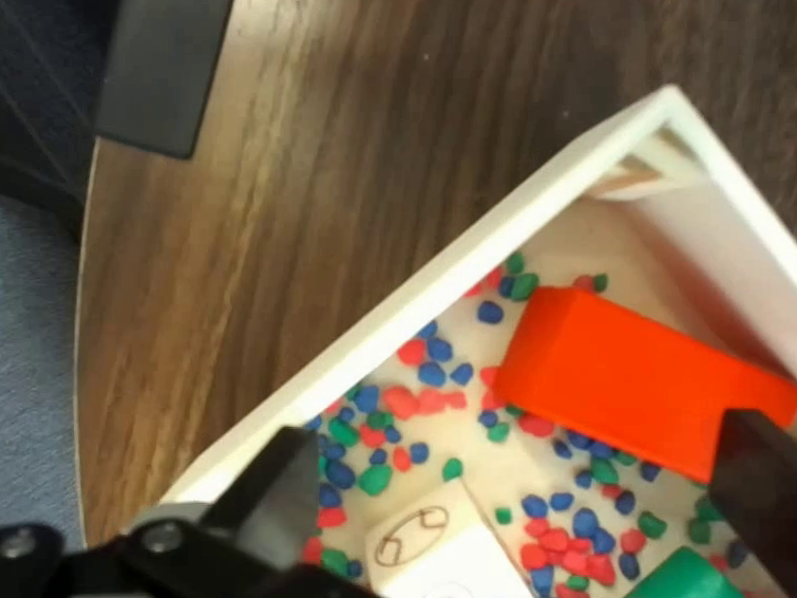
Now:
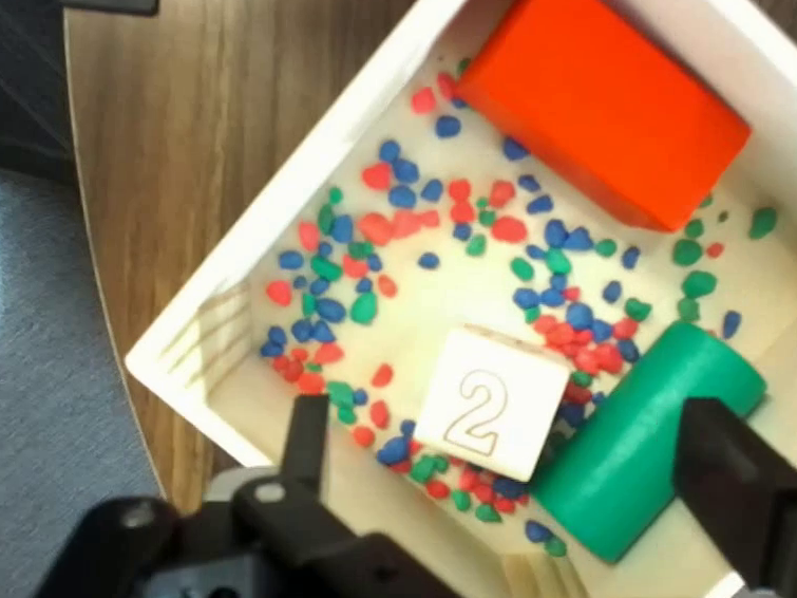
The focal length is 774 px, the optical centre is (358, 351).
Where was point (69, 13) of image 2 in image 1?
[102, 140]
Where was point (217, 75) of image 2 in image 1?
[240, 228]
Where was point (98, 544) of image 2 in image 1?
on the gripper
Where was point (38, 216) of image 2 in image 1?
[22, 246]
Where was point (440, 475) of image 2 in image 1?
out of view
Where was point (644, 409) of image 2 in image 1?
out of view
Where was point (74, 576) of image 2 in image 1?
on the gripper
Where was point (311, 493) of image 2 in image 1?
on the gripper
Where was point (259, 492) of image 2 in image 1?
on the gripper
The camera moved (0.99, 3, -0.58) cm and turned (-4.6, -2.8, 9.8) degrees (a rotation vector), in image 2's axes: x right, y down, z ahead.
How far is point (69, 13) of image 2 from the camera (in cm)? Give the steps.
Same point in image 1: (102, 140)
Lens distortion: small
Corrected for the turn = (102, 140) rotated by (4.6, 2.8, -9.8) degrees = (100, 120)
Parallax in y = 120 − 13 = 107 px
Pixels from centre = 120 − 351 = -231 px
Depth = (focal length × move down − pixels from centre × move ahead) / parallax = (774 × 3 − (-231) × (-0.58)) / 107 = (2322 − 133.98) / 107 = 2188.02 / 107 = 20.4 cm
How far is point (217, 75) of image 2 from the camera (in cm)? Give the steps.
Same point in image 1: (240, 228)
Lens distortion: small
Corrected for the turn = (240, 228) rotated by (4.6, 2.8, -9.8) degrees = (252, 184)
Parallax in y = 184 − 75 = 109 px
Pixels from centre = 184 − 351 = -167 px
Depth = (focal length × move down − pixels from centre × move ahead) / parallax = (774 × 3 − (-167) × (-0.58)) / 109 = (2322 − 96.86) / 109 = 2225.14 / 109 = 20.4 cm
